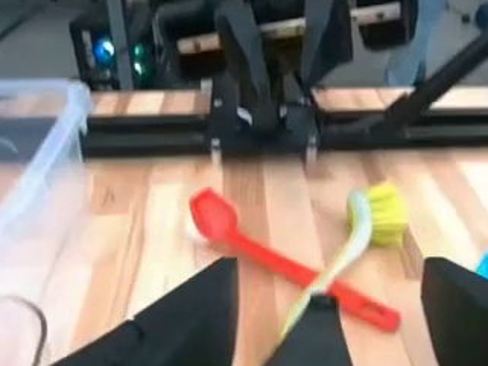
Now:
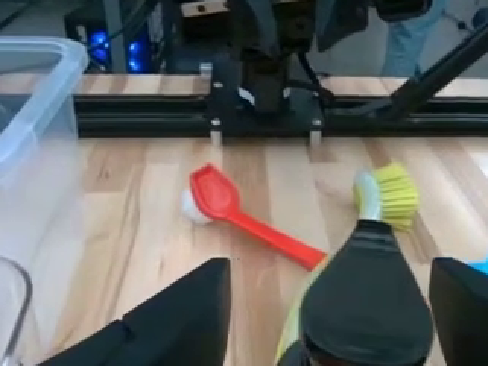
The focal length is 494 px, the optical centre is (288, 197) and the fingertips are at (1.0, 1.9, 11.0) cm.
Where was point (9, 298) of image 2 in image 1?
[27, 336]
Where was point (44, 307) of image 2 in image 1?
[58, 331]
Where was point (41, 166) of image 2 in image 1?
[51, 205]
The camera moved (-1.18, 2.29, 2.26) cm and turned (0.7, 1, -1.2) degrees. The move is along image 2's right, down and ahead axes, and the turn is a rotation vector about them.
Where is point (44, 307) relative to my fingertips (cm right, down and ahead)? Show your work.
Same point in image 1: (58, 331)
Lens distortion: small
Without the rotation = (58, 331) rotated by (-0.7, -1, 1.2) degrees = (44, 334)
Disparity in y = 334 - 307 = 27 px
Pixels from centre = 334 - 197 = 137 px
Depth = (focal length · move down - pixels from centre · move ahead) / disparity = (494 · 2.29 - 137 · 2.26) / 27 = (1131.26 - 309.62) / 27 = 821.64 / 27 = 30.4 cm
Right of the camera = (x - centre x) · depth / focal length = (44 - 288) · 30.4 / 494 = -15.0 cm
Down from the camera = (y - centre y) · depth / focal length = (307 - 197) · 30.4 / 494 = 6.8 cm
From the fingertips = (right, down, depth) - fingertips = (-15.0, 6.8, 30.4) - (1.0, 1.9, 11.0) = (-16.0, 4.9, 19.4) cm
Between the fingers? no
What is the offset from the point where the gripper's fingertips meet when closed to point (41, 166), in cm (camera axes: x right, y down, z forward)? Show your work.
Same point in image 1: (51, 205)
Lens distortion: small
Without the rotation = (51, 205) rotated by (-0.7, -1, 1.2) degrees = (40, 206)
Disparity in y = 206 - 166 = 40 px
Pixels from centre = 206 - 197 = 9 px
Depth = (focal length · move down - pixels from centre · move ahead) / disparity = (494 · 2.29 - 9 · 2.26) / 40 = (1131.26 - 20.34) / 40 = 1110.92 / 40 = 27.8 cm
Right of the camera = (x - centre x) · depth / focal length = (41 - 288) · 27.8 / 494 = -13.9 cm
Down from the camera = (y - centre y) · depth / focal length = (166 - 197) · 27.8 / 494 = -1.7 cm
From the fingertips = (right, down, depth) - fingertips = (-13.9, -1.7, 27.8) - (1.0, 1.9, 11.0) = (-14.9, -3.6, 16.8) cm
Between the fingers? no
